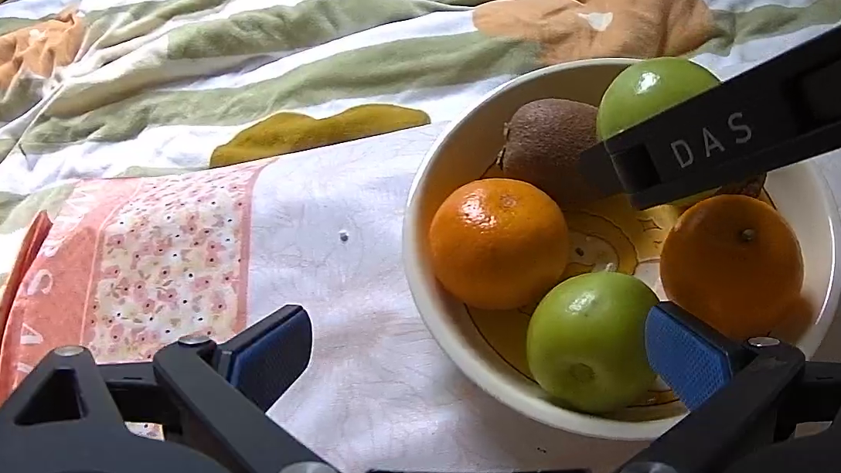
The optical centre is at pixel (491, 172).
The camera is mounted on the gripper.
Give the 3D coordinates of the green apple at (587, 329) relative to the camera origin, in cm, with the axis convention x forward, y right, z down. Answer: (19.7, 3.9, 5.2)
